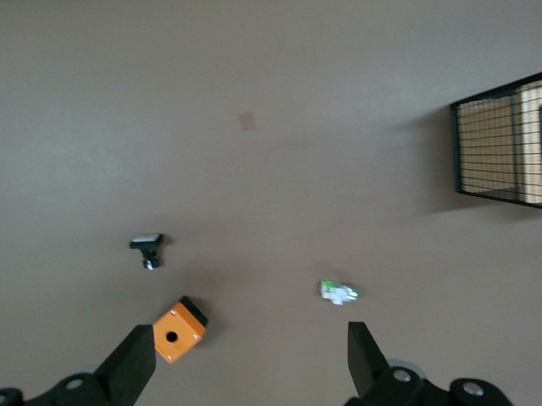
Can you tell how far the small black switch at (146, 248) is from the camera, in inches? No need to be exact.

23 inches

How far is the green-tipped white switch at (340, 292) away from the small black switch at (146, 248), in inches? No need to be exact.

14 inches

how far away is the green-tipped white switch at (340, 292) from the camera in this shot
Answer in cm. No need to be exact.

58 centimetres

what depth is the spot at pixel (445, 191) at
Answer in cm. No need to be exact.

58 centimetres

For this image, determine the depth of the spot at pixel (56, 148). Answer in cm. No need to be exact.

59 centimetres

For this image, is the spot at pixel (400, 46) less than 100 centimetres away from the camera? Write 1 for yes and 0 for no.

1

